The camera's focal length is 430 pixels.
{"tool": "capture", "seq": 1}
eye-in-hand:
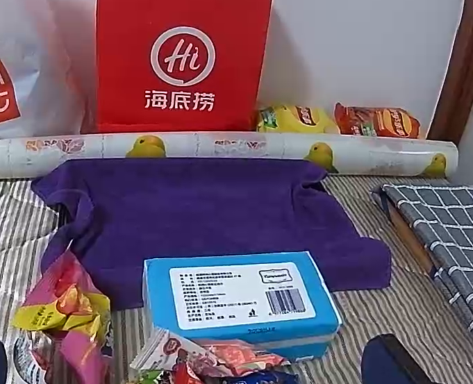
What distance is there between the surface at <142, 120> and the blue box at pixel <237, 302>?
About 0.340 meters, straight-line.
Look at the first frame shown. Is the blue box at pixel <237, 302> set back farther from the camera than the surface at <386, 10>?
No.
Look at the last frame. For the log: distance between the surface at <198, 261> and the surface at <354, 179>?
Roughly 0.380 meters in a straight line.
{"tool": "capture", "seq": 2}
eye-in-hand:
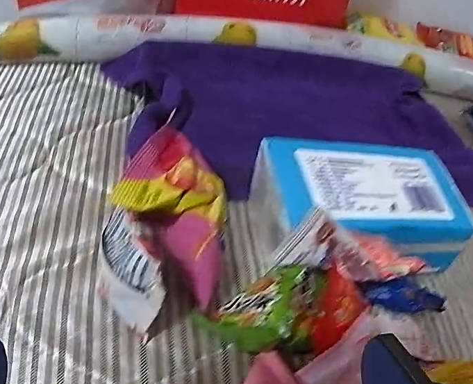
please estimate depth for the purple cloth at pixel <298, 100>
Its depth is about 0.466 meters.
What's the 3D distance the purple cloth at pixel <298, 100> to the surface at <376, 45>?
Roughly 0.156 meters in a straight line.
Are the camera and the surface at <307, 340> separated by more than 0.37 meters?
No.
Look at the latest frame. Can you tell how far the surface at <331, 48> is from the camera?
It's roughly 0.500 meters from the lens.
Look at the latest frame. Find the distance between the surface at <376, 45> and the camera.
Close to 0.517 meters.
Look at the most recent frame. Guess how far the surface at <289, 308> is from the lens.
About 0.214 meters from the camera.
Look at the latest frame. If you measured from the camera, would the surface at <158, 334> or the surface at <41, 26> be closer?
The surface at <158, 334>, it seems.
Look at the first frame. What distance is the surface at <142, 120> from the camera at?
I'd say 0.586 meters.
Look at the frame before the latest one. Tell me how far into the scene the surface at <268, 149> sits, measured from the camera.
About 0.593 meters from the camera.
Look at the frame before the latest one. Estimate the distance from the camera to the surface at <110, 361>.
Its depth is about 0.300 meters.
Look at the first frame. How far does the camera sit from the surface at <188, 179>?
Approximately 0.555 meters.
